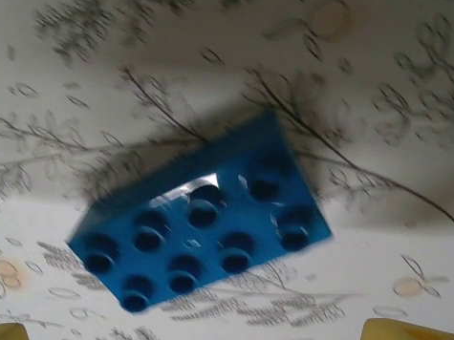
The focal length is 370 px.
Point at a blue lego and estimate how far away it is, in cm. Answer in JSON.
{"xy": [230, 207], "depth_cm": 9.0}
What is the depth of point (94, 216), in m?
0.107
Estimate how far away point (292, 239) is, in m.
0.091
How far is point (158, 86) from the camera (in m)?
0.096
